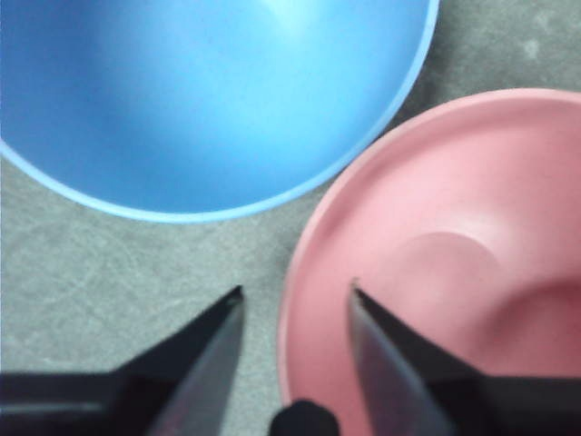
Query: how much left or right till im lined up with the blue bowl @ column 170, row 111
Result: 5.2 centimeters to the left
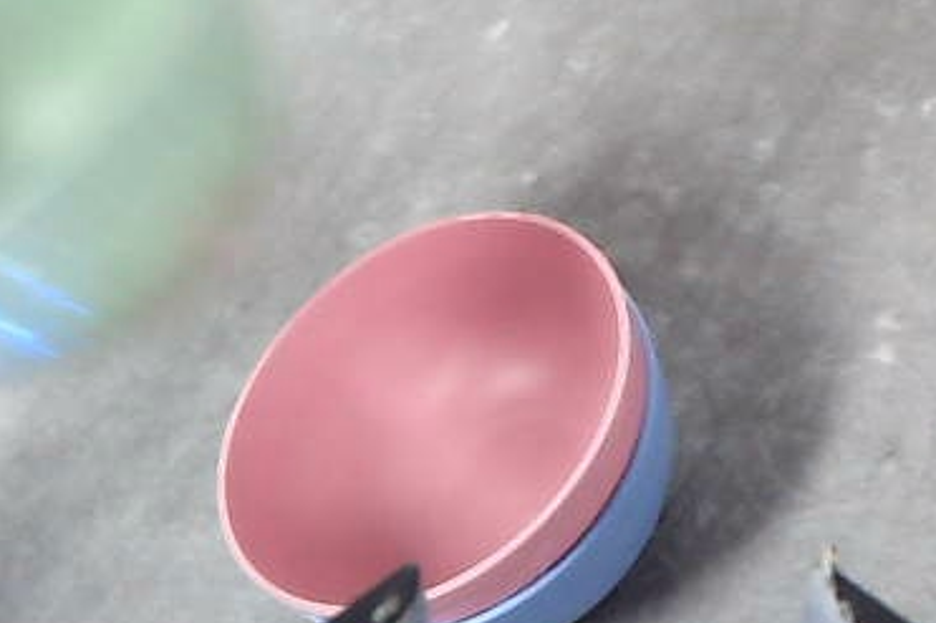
Query: how much left or right till im lined up with the red bowl @ column 437, row 417
Result: 6.8 centimeters to the left
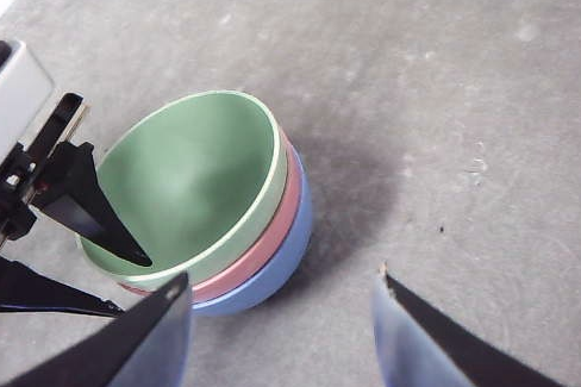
Query: how much left or right till im lined up with the blue bowl @ column 267, row 281
Result: 1.0 centimeters to the left
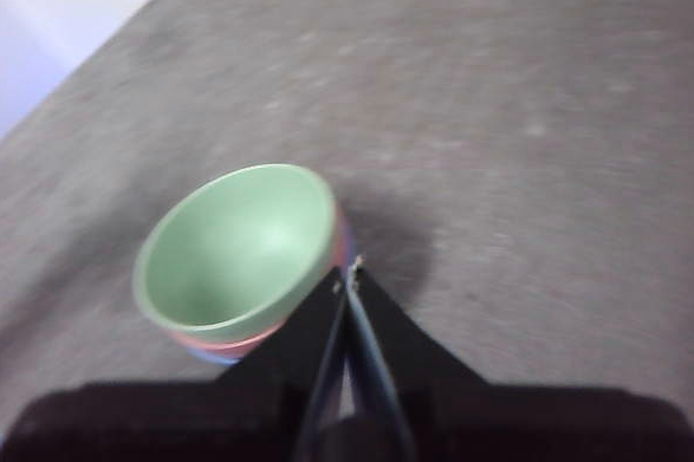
Query: how much left or right till im lined up with the green bowl @ column 226, row 266
Result: 10.1 centimeters to the left
